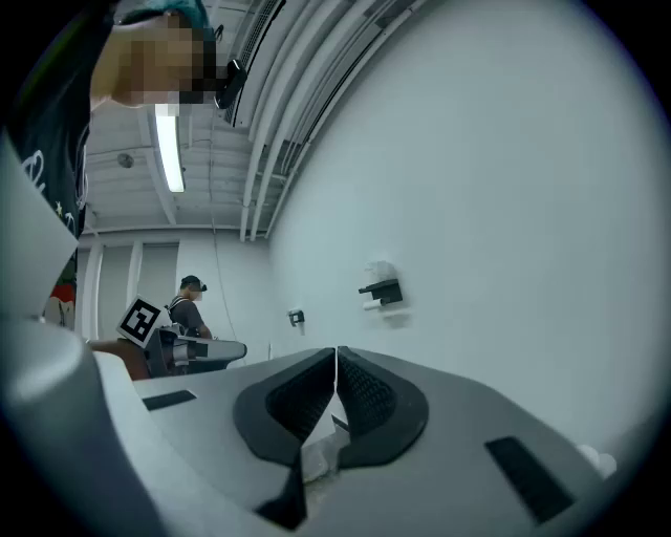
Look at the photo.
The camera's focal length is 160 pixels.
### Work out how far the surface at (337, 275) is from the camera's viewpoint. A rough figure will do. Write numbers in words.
One hundred five centimetres.

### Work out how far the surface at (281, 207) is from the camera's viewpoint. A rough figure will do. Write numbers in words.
One hundred eighty-nine centimetres.

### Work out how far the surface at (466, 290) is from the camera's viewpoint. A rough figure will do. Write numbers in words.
Forty-six centimetres.

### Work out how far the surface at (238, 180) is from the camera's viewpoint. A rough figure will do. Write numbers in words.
One hundred sixty-four centimetres.

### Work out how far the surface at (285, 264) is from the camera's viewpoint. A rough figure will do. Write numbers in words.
One hundred eighty centimetres.

